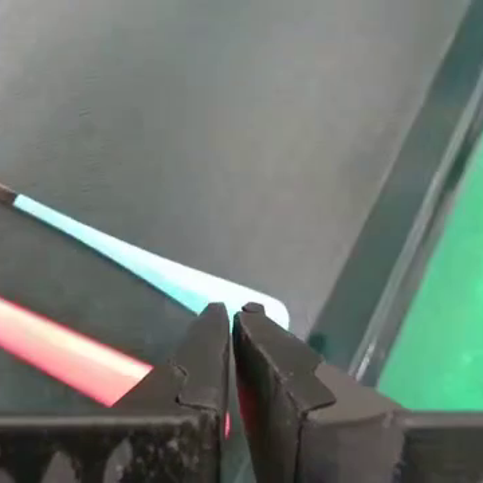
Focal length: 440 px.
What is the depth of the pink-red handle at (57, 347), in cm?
16.5
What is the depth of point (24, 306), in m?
0.180
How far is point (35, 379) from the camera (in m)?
0.171
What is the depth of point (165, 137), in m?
0.201
